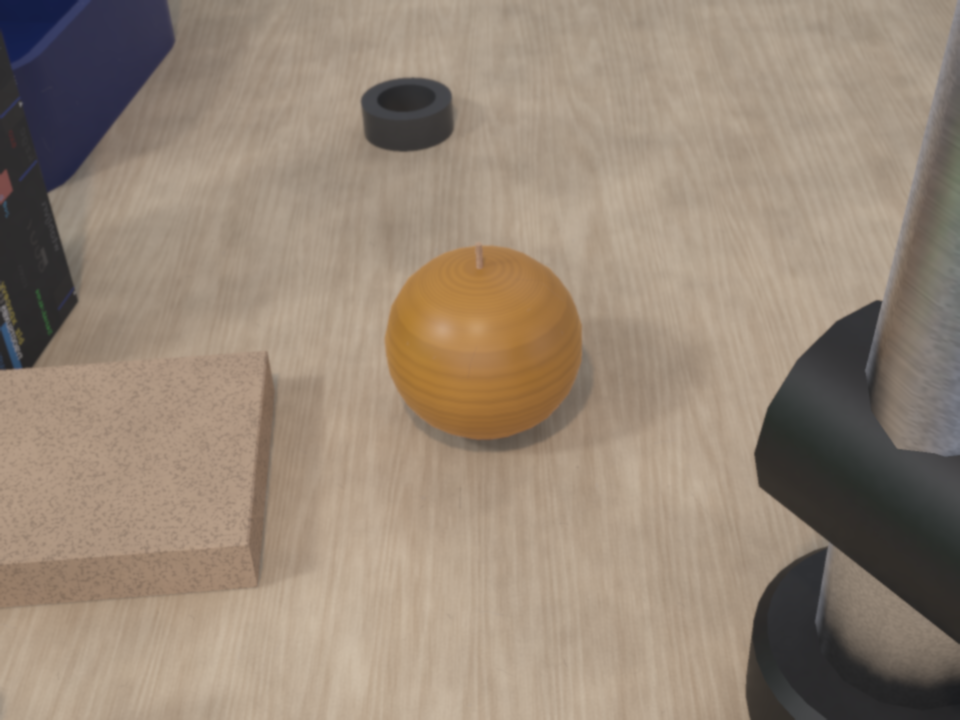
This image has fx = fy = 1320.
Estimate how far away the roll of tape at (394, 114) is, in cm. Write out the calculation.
Real size ≈ 4.8 cm
Edges: (362, 117), (452, 111)
Apparent size = sqrt((452 - 362)^2 + (117 - 111)^2) = 90 px
Distance = focal length * real size / apparent size = 1320 * 4.8 / 90 = 70.4 cm
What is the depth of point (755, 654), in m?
0.395
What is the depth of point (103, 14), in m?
0.724
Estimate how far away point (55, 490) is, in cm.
47.7
